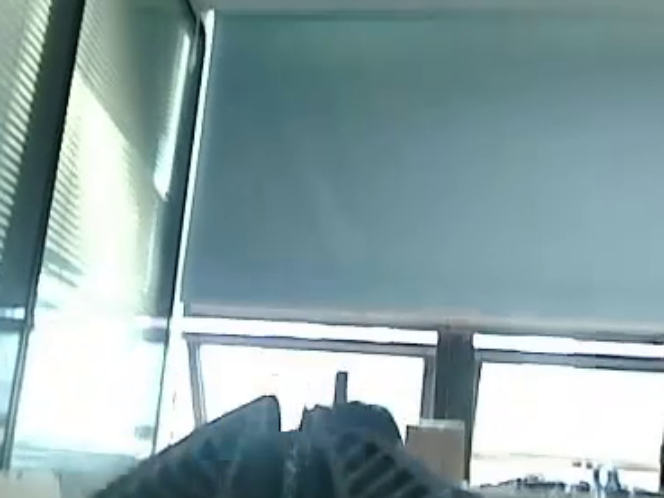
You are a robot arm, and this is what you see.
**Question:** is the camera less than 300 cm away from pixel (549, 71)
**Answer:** Yes

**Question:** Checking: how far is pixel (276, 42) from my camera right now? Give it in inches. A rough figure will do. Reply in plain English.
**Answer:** From the lens, pixel (276, 42) is about 99 in away.

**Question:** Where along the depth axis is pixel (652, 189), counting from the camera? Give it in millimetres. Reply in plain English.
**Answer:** In camera coordinates, pixel (652, 189) has a depth of 2340 mm.

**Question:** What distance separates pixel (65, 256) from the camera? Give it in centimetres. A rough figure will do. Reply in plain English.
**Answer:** The z-distance from the camera to pixel (65, 256) is 166 cm.

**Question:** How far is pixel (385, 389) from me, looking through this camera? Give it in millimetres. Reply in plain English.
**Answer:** Pixel (385, 389) lies at roughly 2438 mm from the camera.

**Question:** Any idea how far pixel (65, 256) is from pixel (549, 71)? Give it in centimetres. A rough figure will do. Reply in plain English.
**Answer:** In the real scene, pixel (65, 256) and pixel (549, 71) are separated by 151 cm, point to point.

